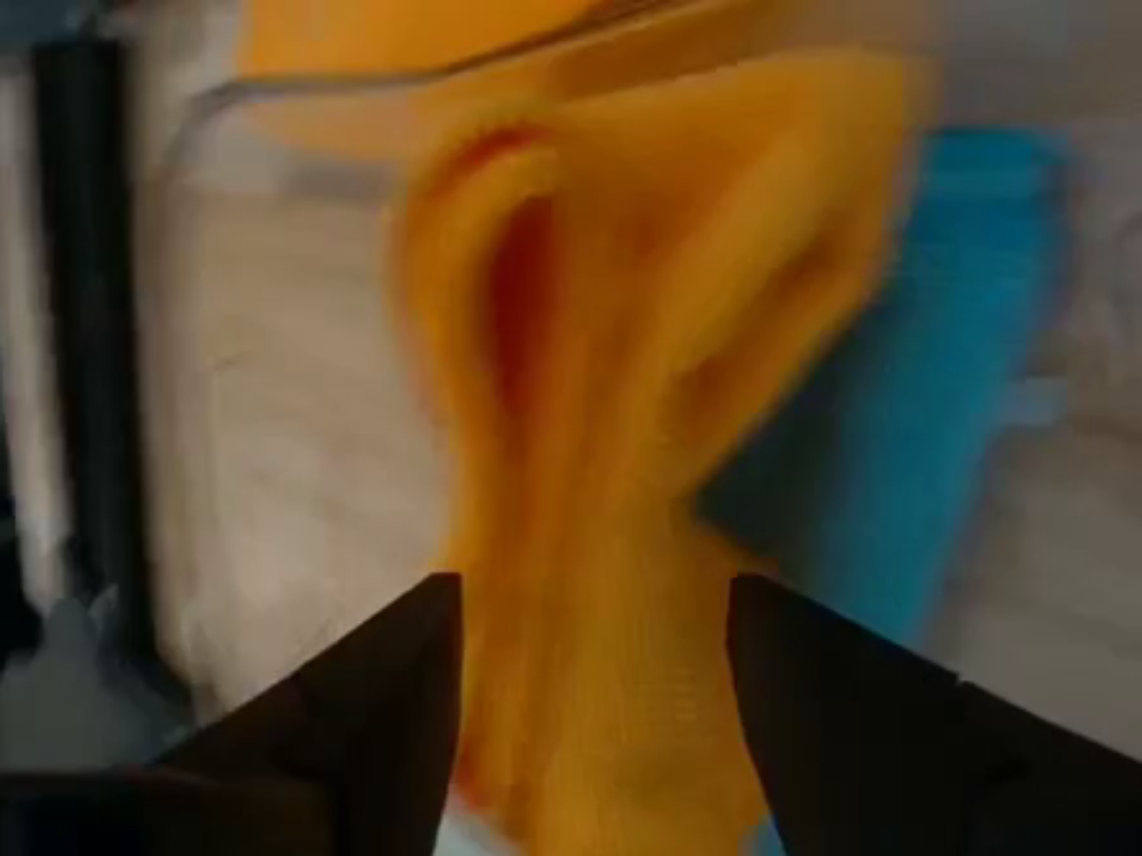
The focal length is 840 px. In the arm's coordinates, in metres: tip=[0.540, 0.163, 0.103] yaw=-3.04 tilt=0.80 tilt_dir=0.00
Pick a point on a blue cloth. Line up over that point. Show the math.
Blue cloth: pixel (919, 388)
Where the gripper would land: (643, 602)
Error right in the picture ≈ 0.004 m
Error up in the picture ≈ 0.021 m
Picture right, in the arm's axes = (cos(yaw), sin(yaw)) = (cos(-3.04), sin(-3.04)) = (-0.995, -0.101)
Picture up, in the arm's axes = (-sin(yaw), cos(yaw)) = (0.101, -0.995)
Move = error right × picture right + error up × picture up = 0.004 × (-0.995, -0.101) + 0.021 × (0.101, -0.995) = (-0.002, -0.021) m
New position = tip + move = (0.540, 0.163) + (-0.002, -0.021) = (0.538, 0.142) m
Length of the move = √((-0.002)² + (-0.021)²) = 0.021 m
Lined up before moving (within 0.02 m)? 0.021 ≥ 0.02, so no
